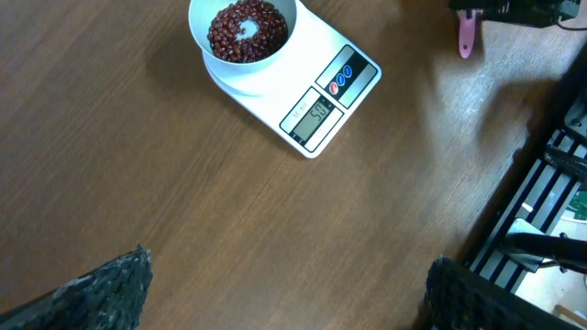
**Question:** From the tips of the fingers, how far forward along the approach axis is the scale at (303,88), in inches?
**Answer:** 12.3 in

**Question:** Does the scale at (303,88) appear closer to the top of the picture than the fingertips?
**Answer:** Yes

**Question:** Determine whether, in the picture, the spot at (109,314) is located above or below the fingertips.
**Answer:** Below

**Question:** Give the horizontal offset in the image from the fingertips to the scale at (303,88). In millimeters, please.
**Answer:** Right by 12 mm

